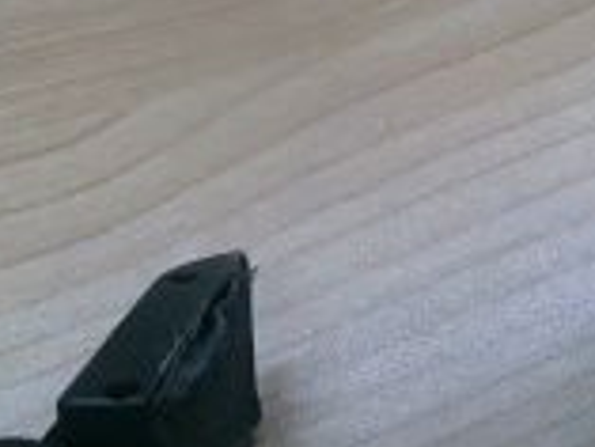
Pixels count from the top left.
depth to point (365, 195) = 0.127 metres
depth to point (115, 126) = 0.139 metres
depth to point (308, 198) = 0.127 metres
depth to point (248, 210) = 0.127 metres
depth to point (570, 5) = 0.145 metres
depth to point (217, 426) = 0.081 metres
